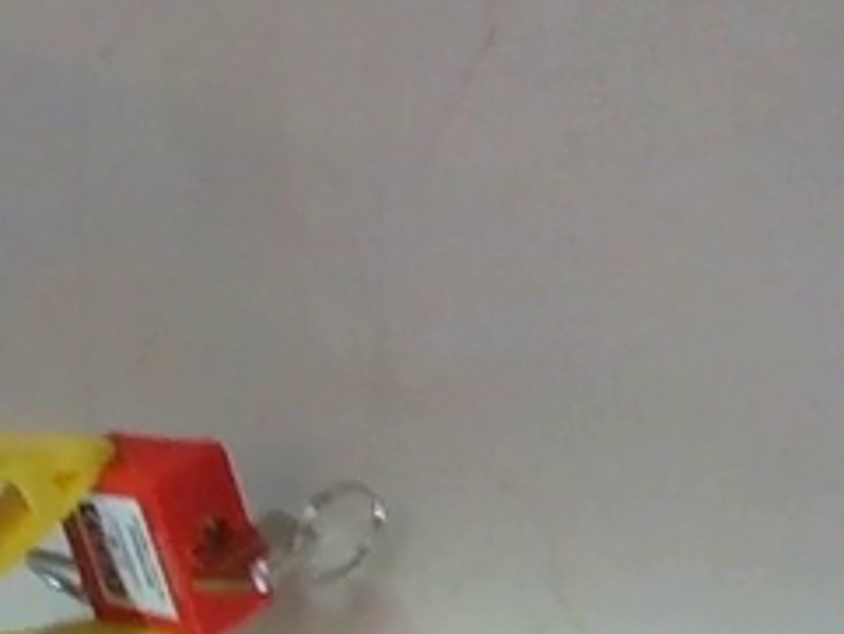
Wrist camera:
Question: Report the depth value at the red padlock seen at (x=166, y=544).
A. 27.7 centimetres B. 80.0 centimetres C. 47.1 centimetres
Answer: A.

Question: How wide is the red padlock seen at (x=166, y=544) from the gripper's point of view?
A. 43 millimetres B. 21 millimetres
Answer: A.

